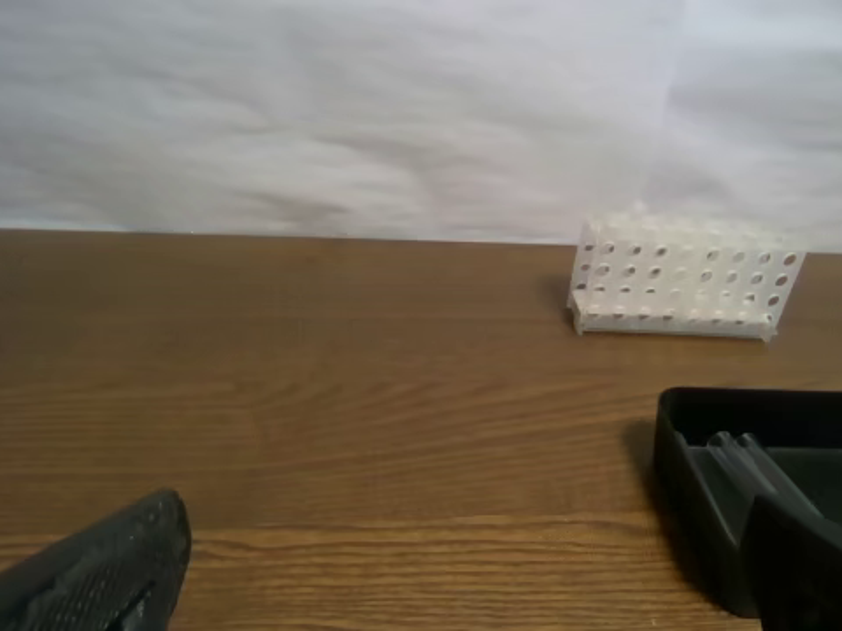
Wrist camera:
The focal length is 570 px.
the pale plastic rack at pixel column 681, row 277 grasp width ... 10.0 centimetres
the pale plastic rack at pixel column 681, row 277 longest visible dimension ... 19.0 centimetres
